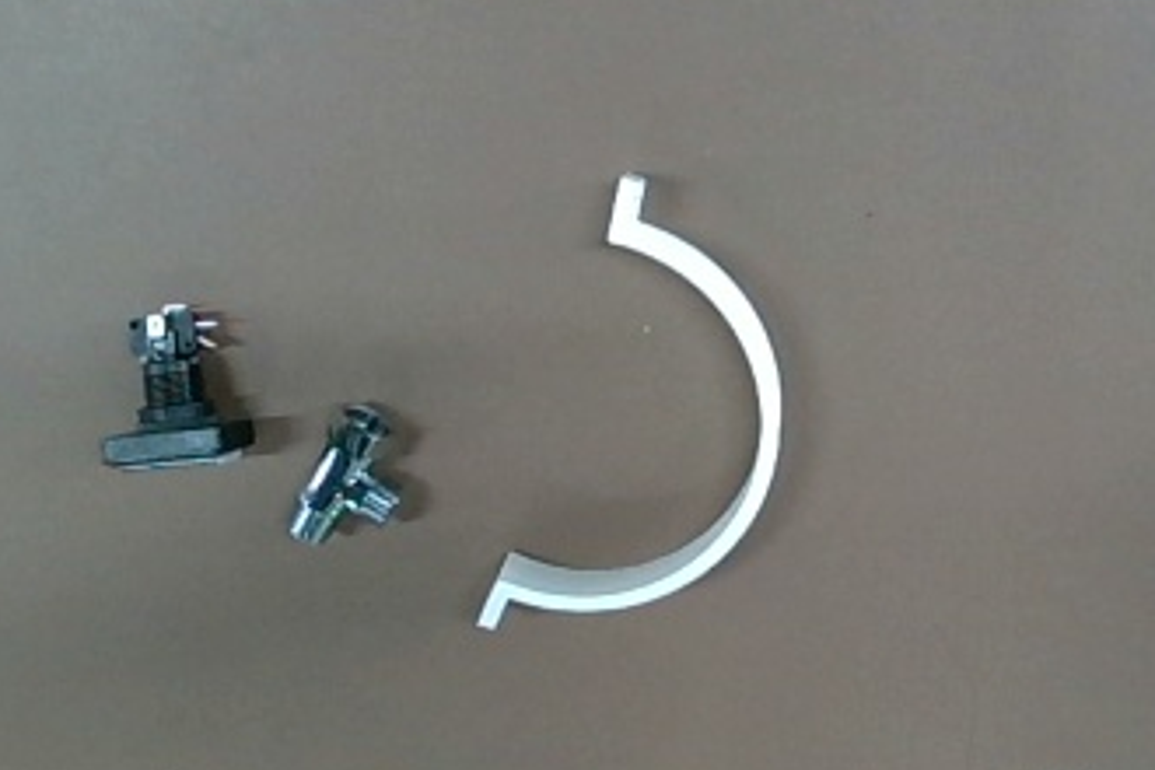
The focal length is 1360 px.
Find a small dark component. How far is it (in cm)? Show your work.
Location: (187, 435)
Edges: (178, 306), (178, 463)
Apparent span = 463 - 306 = 157 px
Physical span: about 6.4 cm
Depth = focal length * physical span / apparent span = 1360 * 6.4 / 157 = 55.4 cm
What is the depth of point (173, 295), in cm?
55.5
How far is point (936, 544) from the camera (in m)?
0.557
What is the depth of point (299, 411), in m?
0.561
